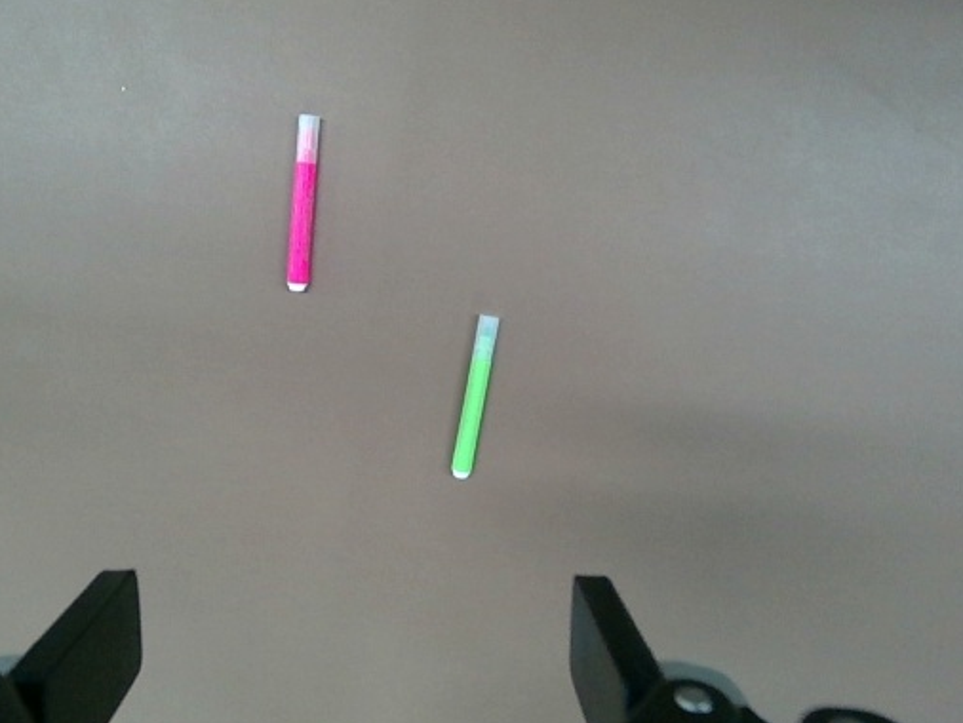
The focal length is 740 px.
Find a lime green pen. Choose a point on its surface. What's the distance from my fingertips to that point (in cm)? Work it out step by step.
Where the fingertips would meet: pixel (363, 594), depth ≈ 16.4 cm
Lime green pen: pixel (486, 333), depth ≈ 57.8 cm
Forward = object depth - fingertip depth = 57.8 - 16.4 = 41.4 cm
Right of the fingertips ≈ 6.9 cm
Down from the fingertips ≈ -5.4 cm
Distance = √(forward² + right² + down²) = √(41.4² + 6.9² + (-5.4)²) = 42.3 cm
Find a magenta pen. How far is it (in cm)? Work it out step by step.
Position in the image: (307, 124)
Opposite edges: (297, 292), (309, 115)
Size in pixels = √((309 - 297)² + (292 - 115)²) = 177 px
Real size ≈ 13.5 cm
Distance = focal length × real size / size in pixels = 740 × 13.5 / 177 = 56.4 cm
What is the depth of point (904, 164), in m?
0.555
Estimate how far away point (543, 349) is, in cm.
58.2
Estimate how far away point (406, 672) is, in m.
0.626
